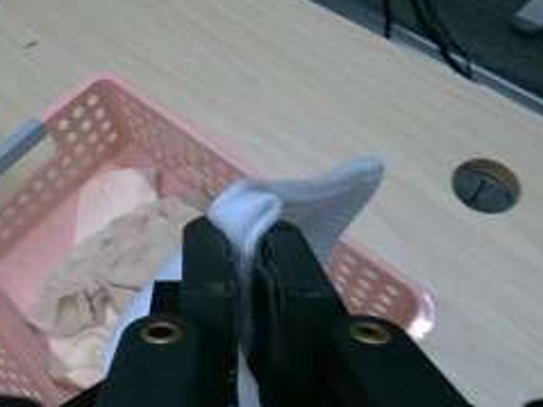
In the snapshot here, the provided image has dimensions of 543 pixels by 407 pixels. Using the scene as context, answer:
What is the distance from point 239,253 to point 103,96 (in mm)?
319

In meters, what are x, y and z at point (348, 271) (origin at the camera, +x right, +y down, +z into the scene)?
(0.047, 0.043, 0.320)

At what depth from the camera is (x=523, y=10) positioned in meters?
1.30

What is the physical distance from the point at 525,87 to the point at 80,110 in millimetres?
1151

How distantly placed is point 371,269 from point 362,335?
0.23 meters

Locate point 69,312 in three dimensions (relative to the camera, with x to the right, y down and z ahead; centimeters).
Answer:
(-15.0, 8.1, 34.8)

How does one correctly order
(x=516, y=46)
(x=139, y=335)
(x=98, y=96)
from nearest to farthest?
(x=139, y=335) → (x=98, y=96) → (x=516, y=46)

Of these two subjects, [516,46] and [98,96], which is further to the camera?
[516,46]

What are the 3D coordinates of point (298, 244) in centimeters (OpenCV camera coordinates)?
(0.5, 0.8, 9.5)

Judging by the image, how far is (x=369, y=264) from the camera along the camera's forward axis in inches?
11.70

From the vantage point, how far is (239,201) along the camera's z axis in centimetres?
10.8

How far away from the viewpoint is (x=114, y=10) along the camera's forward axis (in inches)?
20.53

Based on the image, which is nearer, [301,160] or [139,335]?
[139,335]

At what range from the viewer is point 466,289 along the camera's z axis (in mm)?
373

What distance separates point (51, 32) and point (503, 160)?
17.79 inches

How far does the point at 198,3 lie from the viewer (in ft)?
1.71

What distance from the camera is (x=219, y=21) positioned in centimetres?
50.7

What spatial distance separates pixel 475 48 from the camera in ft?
4.29

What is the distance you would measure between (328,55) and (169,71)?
15.1 cm

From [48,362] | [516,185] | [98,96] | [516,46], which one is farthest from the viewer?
[516,46]

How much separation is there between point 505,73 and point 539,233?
3.256 feet

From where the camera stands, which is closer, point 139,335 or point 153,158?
point 139,335

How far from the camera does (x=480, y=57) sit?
129.4 centimetres
